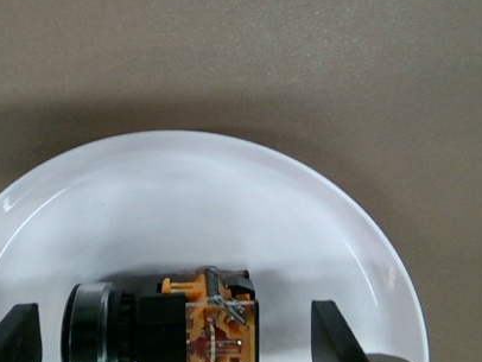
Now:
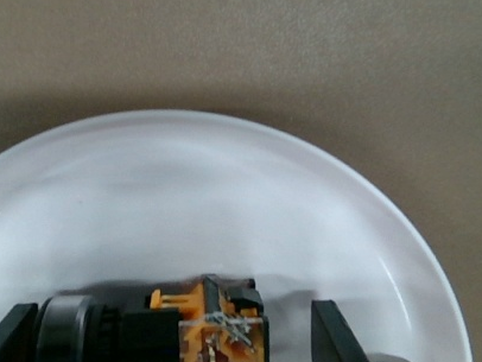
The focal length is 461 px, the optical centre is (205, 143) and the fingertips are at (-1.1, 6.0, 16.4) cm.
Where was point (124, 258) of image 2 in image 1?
[139, 250]
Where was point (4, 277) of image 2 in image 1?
[38, 265]
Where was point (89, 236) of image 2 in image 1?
[110, 232]
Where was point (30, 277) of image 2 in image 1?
[60, 265]
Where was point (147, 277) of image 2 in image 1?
[159, 267]
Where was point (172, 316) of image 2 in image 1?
[180, 300]
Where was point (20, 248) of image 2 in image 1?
[52, 241]
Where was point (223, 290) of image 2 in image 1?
[222, 279]
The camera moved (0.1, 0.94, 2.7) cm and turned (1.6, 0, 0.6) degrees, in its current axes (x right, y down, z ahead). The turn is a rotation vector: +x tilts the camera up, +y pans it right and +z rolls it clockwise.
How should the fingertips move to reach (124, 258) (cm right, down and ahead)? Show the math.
Same point in image 1: (139, 250)
Lens distortion: small
Without the rotation = (139, 250) rotated by (-1.6, 0, -0.6) degrees = (140, 264)
Parallax in x = 140 - 124 = 16 px
Pixels from centre = 140 - 205 = -65 px
Depth = (focal length * move right - pixels from centre * move ahead) / parallax = (461 * 0.1 - (-65) * 2.7) / 16 = (46.1 - (-175.5)) / 16 = 221.6 / 16 = 13.8 cm
Right of the camera = (x - centre x) * depth / focal length = (124 - 205) * 13.8 / 461 = -2.4 cm
Down from the camera = (y - centre y) * depth / focal length = (258 - 143) * 13.8 / 461 = 3.4 cm
From the fingertips = (right, down, depth) - fingertips = (-2.4, 3.4, 13.8) - (-1.1, 6.0, 16.4) = (-1.3, -2.6, -2.6) cm
Between the fingers? no
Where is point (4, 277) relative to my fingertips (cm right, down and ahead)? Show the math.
Same point in image 1: (38, 265)
Lens distortion: small
Without the rotation = (38, 265) rotated by (-1.6, 0, -0.6) degrees = (38, 281)
Parallax in x = 38 - 4 = 34 px
Pixels from centre = 38 - 205 = -167 px
Depth = (focal length * move right - pixels from centre * move ahead) / parallax = (461 * 0.1 - (-167) * 2.7) / 34 = (46.1 - (-450.9)) / 34 = 497 / 34 = 14.6 cm
Right of the camera = (x - centre x) * depth / focal length = (4 - 205) * 14.6 / 461 = -6.4 cm
Down from the camera = (y - centre y) * depth / focal length = (277 - 143) * 14.6 / 461 = 4.2 cm
From the fingertips = (right, down, depth) - fingertips = (-6.4, 4.2, 14.6) - (-1.1, 6.0, 16.4) = (-5.3, -1.8, -1.8) cm
Between the fingers? no
